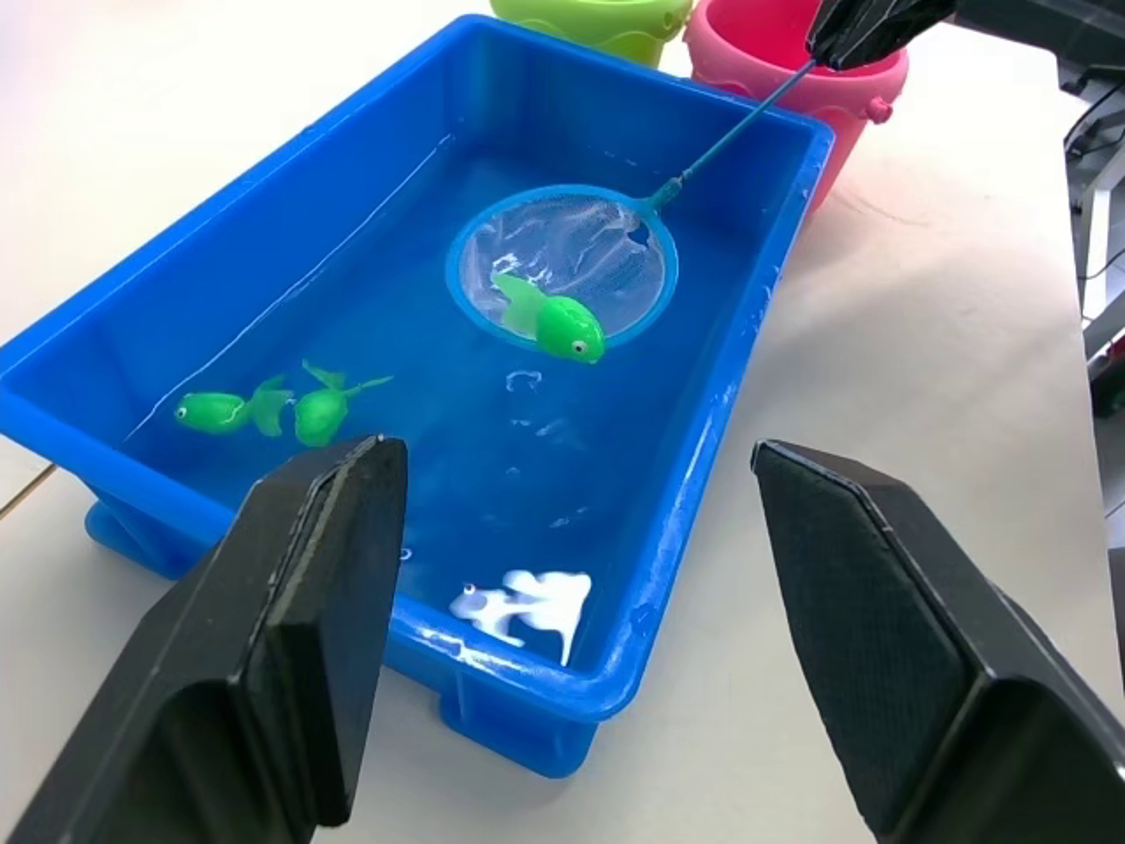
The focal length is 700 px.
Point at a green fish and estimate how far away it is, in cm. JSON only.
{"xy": [551, 317], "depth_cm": 21.9}
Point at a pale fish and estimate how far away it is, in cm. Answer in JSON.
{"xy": [526, 609], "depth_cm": 20.5}
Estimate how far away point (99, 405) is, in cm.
20.3
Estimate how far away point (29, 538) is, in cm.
20.8
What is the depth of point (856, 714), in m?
0.071
